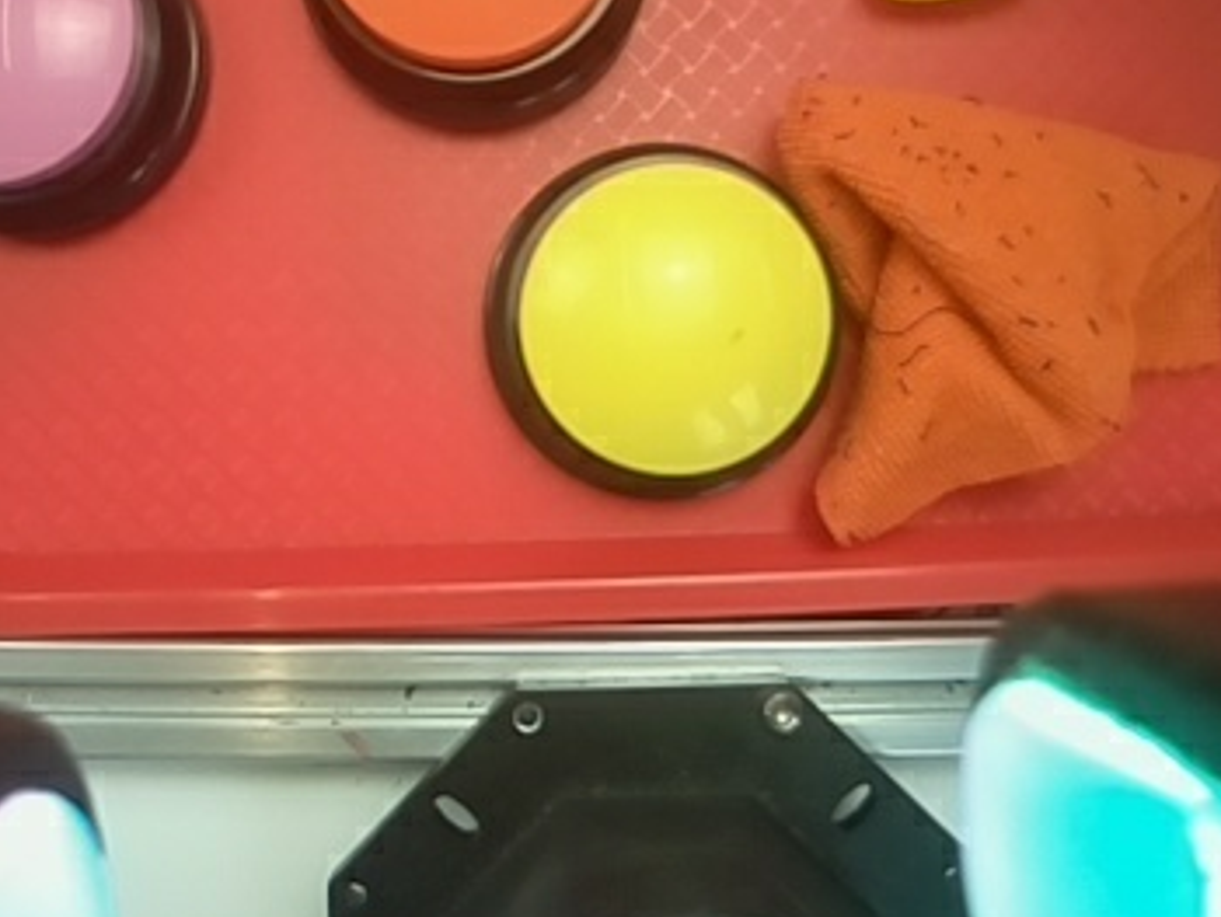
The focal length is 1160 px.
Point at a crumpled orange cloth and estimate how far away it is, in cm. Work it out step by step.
Pixel: (1009, 294)
Edge pixels: (992, 104), (1033, 475)
Size in pixels = sqrt((1033 - 992)^2 + (475 - 104)^2) = 373 px
Real size ≈ 8.7 cm
Depth = focal length * real size / size in pixels = 1160 * 8.7 / 373 = 27.1 cm
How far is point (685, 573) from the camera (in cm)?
28.1
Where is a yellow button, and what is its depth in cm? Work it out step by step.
Pixel: (675, 319)
Edge pixels: (486, 322), (835, 322)
Size in pixels = 835 - 486 = 349 px
Real size ≈ 8.1 cm
Depth = focal length * real size / size in pixels = 1160 * 8.1 / 349 = 26.9 cm
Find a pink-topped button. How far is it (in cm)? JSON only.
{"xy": [8, 47], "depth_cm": 25.9}
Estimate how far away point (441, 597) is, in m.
0.28
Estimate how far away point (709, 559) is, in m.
0.28
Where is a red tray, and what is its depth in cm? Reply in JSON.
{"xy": [298, 496], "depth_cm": 28.8}
